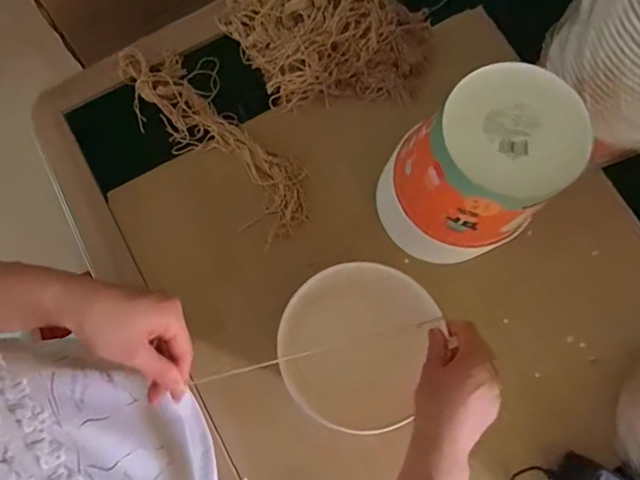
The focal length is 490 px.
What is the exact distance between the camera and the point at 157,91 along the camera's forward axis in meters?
0.650

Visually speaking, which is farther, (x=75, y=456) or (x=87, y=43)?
(x=87, y=43)

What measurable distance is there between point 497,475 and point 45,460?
1.676 ft

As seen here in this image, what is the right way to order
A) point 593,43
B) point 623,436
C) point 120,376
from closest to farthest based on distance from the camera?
point 120,376
point 593,43
point 623,436

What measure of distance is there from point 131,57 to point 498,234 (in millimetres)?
535

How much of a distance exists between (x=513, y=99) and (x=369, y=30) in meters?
0.227

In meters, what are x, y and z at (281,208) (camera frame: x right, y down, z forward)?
(-0.052, -0.041, 0.642)

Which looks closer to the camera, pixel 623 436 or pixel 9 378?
pixel 9 378

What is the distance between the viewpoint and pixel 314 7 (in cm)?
60.2

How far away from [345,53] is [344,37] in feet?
0.064

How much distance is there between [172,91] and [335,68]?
22.0 centimetres

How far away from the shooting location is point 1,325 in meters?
0.345

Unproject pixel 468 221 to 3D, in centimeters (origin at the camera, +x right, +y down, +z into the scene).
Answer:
(14.3, -1.9, 49.7)

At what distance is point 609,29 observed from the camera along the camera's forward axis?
17.76 inches

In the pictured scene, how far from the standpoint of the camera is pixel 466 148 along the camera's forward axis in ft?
1.478

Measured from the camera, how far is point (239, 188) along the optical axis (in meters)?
0.646

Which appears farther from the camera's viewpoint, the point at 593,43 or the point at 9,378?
the point at 593,43

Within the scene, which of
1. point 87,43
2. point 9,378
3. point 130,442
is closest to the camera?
point 9,378

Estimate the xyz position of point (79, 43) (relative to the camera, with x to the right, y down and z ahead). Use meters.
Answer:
(-0.506, -0.414, 0.986)

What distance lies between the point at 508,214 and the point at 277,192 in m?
0.284

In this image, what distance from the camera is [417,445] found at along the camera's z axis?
42.2 centimetres

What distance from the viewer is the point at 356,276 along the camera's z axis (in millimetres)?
501

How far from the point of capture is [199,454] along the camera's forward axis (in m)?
0.474
